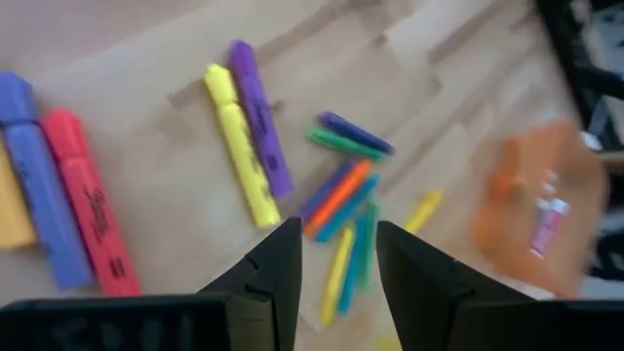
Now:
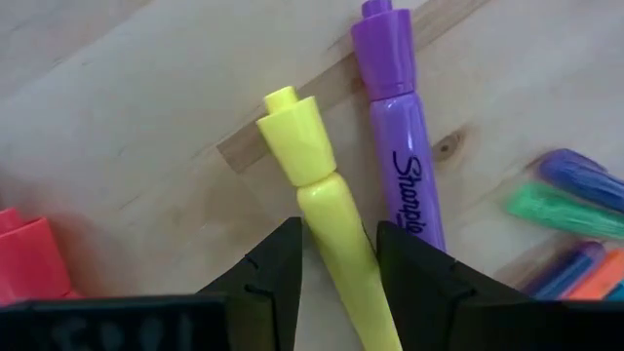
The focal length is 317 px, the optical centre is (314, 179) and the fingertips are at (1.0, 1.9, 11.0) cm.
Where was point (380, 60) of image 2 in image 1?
[243, 63]
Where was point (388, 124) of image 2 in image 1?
[247, 89]
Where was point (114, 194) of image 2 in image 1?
[116, 115]
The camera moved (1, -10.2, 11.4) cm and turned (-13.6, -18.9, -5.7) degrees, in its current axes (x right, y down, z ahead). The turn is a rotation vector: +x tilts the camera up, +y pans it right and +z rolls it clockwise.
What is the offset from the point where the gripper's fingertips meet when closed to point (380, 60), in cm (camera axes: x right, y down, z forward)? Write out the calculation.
Same point in image 1: (243, 63)
Lens distortion: small
With the camera's turn undone = (243, 63) rotated by (13.6, 18.9, 5.7) degrees = (364, -32)
Disparity in y = -32 − 60 = -92 px
Pixels from centre = -32 − 179 = -211 px
Depth = (focal length × move down − pixels from centre × move ahead) ÷ disparity = (317 × (-10.2) − (-211) × 11.4) ÷ (-92) = (-3233.4 − (-2405.4)) ÷ (-92) = -828 ÷ (-92) = 9.0 cm
Right of the camera = (x − centre x) × depth ÷ focal length = (380 − 314) × 9.0 ÷ 317 = 1.9 cm
Down from the camera = (y − centre y) × depth ÷ focal length = (60 − 179) × 9.0 ÷ 317 = -3.4 cm
Offset = (right, down, depth) − fingertips = (1.9, -3.4, 9.0) − (1.0, 1.9, 11.0) = (0.9, -5.3, -2.0) cm
Between the fingers? no
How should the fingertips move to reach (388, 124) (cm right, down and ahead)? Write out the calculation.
Same point in image 1: (247, 89)
Lens distortion: small
With the camera's turn undone = (247, 89) rotated by (13.6, 18.9, 5.7) degrees = (366, -1)
Disparity in y = -1 − 124 = -125 px
Pixels from centre = -1 − 179 = -180 px
Depth = (focal length × move down − pixels from centre × move ahead) ÷ disparity = (317 × (-10.2) − (-180) × 11.4) ÷ (-125) = (-3233.4 − (-2052)) ÷ (-125) = -1181.4 ÷ (-125) = 9.5 cm
Right of the camera = (x − centre x) × depth ÷ focal length = (388 − 314) × 9.5 ÷ 317 = 2.2 cm
Down from the camera = (y − centre y) × depth ÷ focal length = (124 − 179) × 9.5 ÷ 317 = -1.6 cm
Offset = (right, down, depth) − fingertips = (2.2, -1.6, 9.5) − (1.0, 1.9, 11.0) = (1.2, -3.5, -1.5) cm
Between the fingers? no
